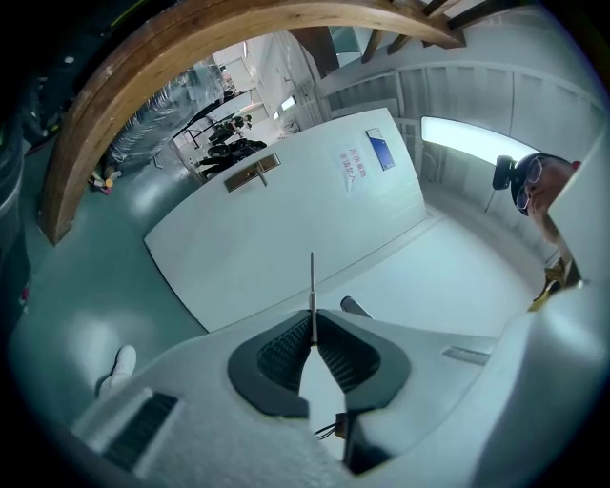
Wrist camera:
distance camera point (292,270)
Measure in cm. Just the number. 89.4
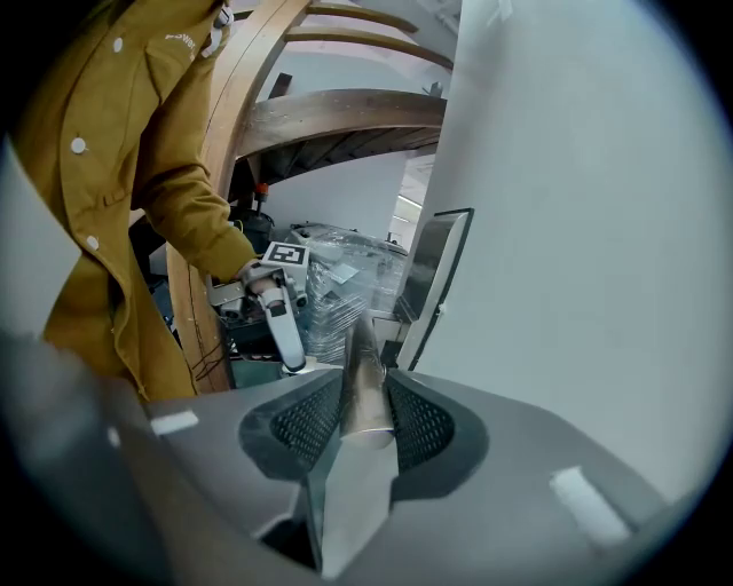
distance camera point (355,337)
Measure in cm. Just the number. 13.8
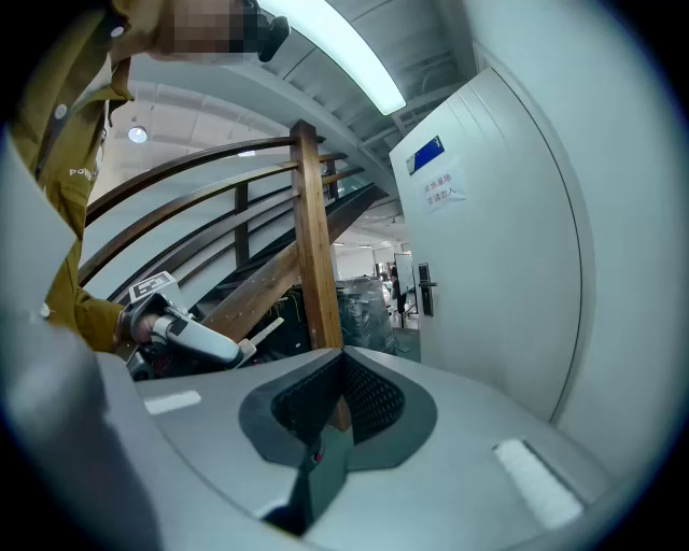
distance camera point (256,251)
Measure in cm. Just the number. 199.0
